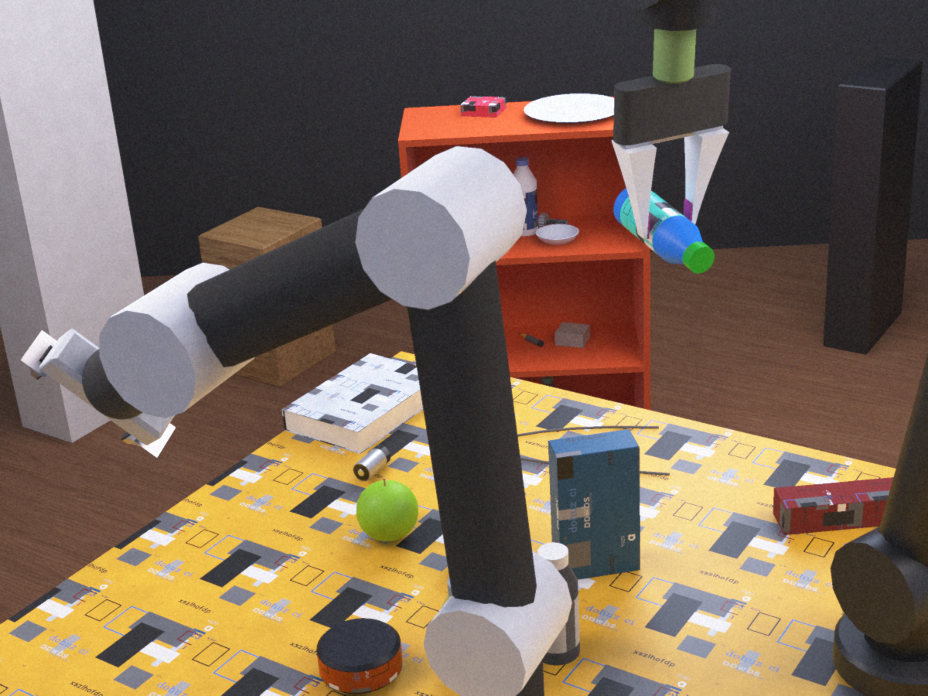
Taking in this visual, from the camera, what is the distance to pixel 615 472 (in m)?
1.488

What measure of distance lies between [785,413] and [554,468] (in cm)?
231.4

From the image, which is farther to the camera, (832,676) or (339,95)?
(339,95)

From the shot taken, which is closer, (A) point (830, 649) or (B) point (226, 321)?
(B) point (226, 321)

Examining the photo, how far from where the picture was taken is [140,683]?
142.3cm

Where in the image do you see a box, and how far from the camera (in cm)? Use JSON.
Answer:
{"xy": [596, 502], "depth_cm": 150.0}

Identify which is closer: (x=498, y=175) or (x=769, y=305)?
(x=498, y=175)

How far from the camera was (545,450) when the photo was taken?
179.9 cm

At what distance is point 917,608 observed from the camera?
126.3 cm

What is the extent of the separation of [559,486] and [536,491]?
22.9 cm

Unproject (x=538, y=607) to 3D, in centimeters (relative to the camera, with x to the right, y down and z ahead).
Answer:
(6.1, 21.1, 113.8)

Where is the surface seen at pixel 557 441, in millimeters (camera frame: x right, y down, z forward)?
(100, 100, 1500)

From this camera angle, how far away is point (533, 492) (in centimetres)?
170.9

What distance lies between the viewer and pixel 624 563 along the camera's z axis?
1.540 meters

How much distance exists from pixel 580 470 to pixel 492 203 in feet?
1.782

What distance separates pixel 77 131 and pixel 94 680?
239.2cm

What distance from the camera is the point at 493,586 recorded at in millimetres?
1109

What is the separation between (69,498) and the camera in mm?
3504

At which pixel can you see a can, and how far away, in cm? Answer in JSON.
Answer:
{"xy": [359, 656], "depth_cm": 138.6}
